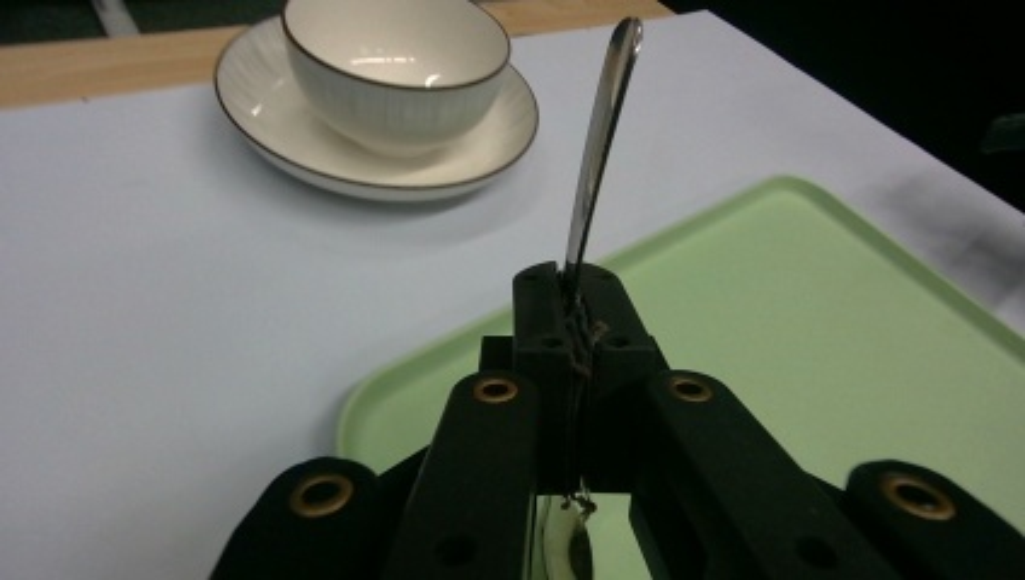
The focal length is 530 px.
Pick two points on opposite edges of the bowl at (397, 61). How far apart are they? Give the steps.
True size ≈ 10.0 cm
Opposite edges: (296, 78), (504, 78)
Apparent size = 504 - 296 = 208 px
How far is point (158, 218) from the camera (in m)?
0.249
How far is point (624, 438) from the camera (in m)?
0.084
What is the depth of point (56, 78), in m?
0.320
